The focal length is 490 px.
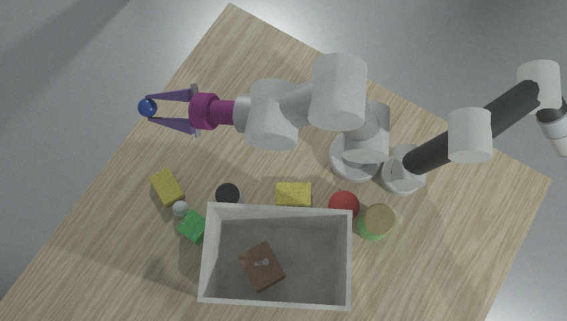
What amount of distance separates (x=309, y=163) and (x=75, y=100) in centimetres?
124.5

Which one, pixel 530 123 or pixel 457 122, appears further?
pixel 530 123

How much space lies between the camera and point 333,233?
1.21m

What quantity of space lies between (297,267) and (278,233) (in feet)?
0.31

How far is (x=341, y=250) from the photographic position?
107.3 cm

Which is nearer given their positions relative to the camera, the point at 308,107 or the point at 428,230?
the point at 308,107

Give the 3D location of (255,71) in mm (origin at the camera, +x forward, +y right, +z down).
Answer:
(1340, -77, -246)

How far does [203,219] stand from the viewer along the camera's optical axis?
1.16 m

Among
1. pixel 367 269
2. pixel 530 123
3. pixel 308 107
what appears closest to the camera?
pixel 308 107

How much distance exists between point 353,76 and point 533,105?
39.0 centimetres

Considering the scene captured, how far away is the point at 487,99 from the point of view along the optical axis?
6.662 feet

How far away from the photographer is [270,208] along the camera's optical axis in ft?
3.29

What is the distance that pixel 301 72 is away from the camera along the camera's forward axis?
1.34 metres

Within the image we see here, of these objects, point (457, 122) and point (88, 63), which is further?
point (88, 63)

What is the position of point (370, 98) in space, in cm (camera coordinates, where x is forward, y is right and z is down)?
(131.5, 23.6, -16.8)

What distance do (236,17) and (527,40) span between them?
1.40 m

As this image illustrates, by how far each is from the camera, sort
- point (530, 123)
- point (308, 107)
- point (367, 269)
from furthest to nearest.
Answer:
point (530, 123)
point (367, 269)
point (308, 107)

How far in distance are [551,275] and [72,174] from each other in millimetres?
1888

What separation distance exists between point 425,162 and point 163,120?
22.58 inches

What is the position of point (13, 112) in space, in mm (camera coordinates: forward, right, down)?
(2023, -1126, -201)

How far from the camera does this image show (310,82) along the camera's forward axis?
2.968ft

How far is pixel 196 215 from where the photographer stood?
1.16 meters

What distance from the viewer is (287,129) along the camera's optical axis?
2.988 feet
